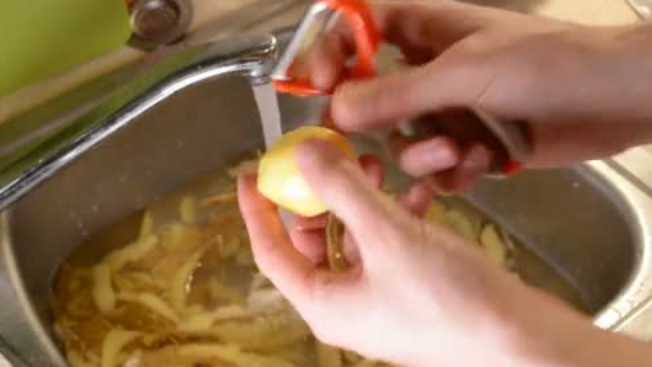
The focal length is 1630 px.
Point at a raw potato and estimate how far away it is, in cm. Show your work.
Location: (288, 171)
Endpoints: (275, 202), (322, 127)
Size in pixels = √((322 − 275)² + (202 − 127)²) = 89 px
True size ≈ 4.6 cm
Distance from the camera = focal length × true size ÷ size in pixels = 1630 × 4.6 ÷ 89 = 84.2 cm
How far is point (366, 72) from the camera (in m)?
0.878
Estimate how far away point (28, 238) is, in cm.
104.5
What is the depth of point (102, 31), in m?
1.075
